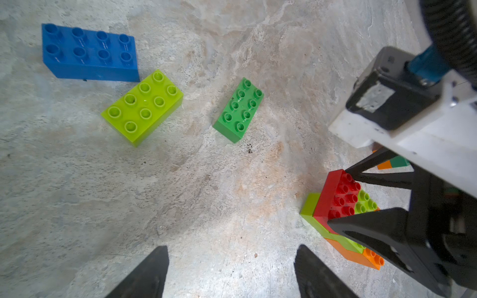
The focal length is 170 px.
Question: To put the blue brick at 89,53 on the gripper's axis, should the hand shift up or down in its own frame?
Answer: Up.

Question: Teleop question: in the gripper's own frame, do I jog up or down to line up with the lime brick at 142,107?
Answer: Up.

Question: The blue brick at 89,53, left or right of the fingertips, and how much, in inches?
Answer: Left by 4.5 inches.

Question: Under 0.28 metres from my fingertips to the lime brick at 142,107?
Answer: Yes.

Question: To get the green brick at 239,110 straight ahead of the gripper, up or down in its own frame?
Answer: Up.

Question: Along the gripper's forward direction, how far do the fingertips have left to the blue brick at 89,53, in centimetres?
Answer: Around 9.2 centimetres.

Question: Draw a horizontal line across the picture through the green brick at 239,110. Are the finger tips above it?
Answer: No.

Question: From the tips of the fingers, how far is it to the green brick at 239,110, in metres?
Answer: Around 0.126 metres.

